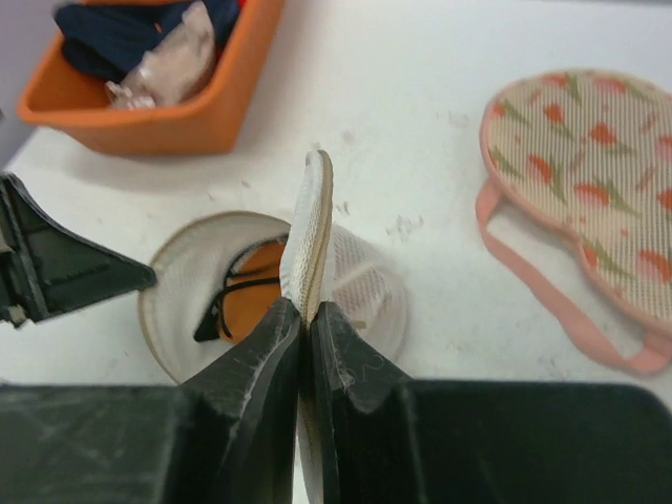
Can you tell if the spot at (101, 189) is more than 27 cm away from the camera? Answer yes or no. Yes.
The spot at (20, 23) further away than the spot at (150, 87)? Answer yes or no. Yes.
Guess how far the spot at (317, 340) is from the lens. 10.8 cm.
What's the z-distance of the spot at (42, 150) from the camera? 63.9 cm.
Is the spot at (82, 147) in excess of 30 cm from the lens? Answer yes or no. Yes.
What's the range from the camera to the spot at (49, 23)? 67.0 cm.
